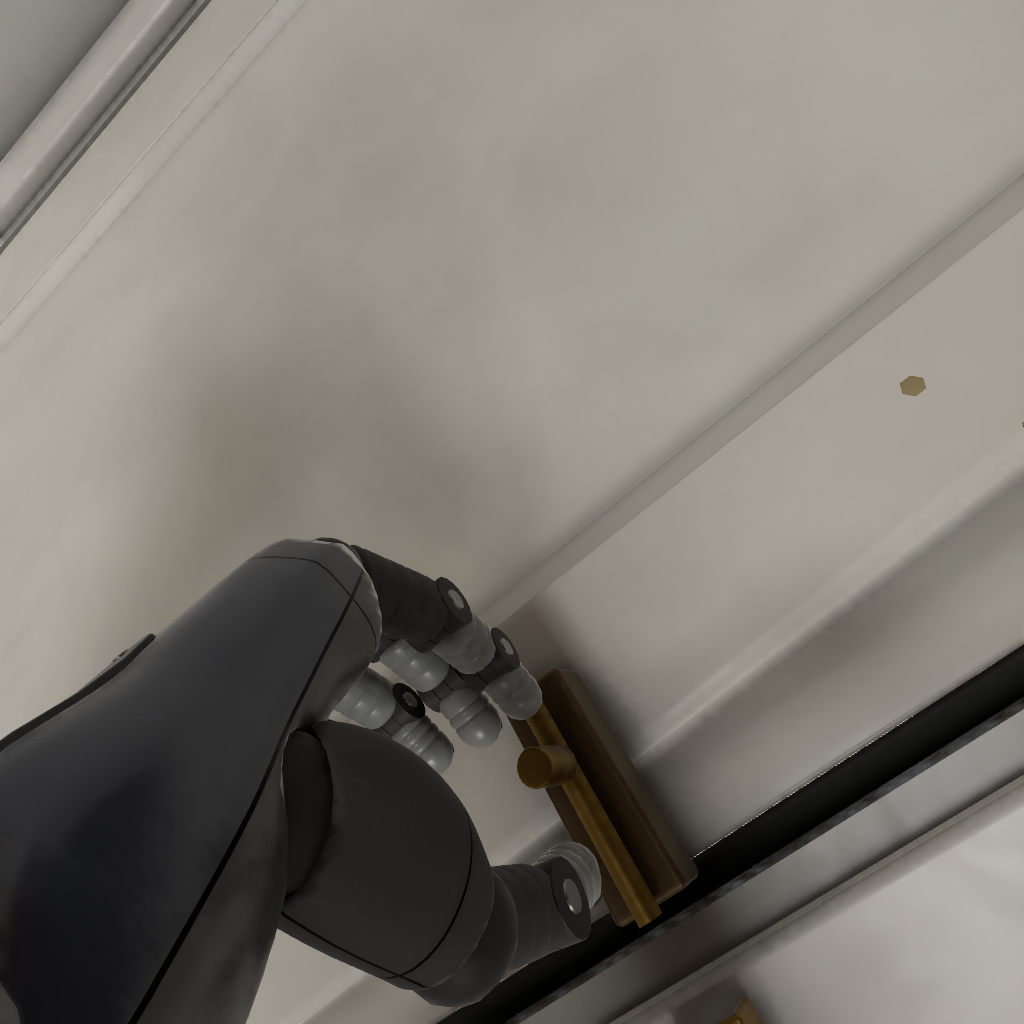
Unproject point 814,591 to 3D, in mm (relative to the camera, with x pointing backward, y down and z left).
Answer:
(-214, 27, -101)

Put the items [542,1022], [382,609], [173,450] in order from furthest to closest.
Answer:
[173,450] > [542,1022] > [382,609]

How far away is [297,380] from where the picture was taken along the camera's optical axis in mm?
392

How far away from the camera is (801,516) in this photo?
22.2 cm

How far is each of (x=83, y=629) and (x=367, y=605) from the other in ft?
1.287

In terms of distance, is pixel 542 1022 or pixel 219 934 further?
pixel 542 1022

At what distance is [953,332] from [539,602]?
175mm

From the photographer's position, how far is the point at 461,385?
12.92 inches

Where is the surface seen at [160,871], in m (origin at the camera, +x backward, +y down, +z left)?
(-0.066, 0.037, 0.036)

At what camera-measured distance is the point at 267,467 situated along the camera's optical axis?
381 mm

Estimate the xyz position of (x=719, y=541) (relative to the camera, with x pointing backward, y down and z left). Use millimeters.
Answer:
(-233, 11, -76)

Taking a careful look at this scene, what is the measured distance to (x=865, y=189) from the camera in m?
0.257

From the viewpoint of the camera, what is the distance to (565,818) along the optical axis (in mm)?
210

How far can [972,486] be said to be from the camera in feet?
0.660

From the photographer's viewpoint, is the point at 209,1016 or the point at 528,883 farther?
the point at 528,883

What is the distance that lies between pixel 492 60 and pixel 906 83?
9.44 inches

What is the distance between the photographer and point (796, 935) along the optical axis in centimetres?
17.3

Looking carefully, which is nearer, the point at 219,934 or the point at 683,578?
the point at 219,934

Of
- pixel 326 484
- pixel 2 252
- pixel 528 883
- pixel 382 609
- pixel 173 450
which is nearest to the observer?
pixel 528 883

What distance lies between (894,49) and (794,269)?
106 millimetres

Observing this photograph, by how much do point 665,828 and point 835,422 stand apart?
0.150 m

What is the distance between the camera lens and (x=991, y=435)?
0.665 ft

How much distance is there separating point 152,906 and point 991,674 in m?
0.251
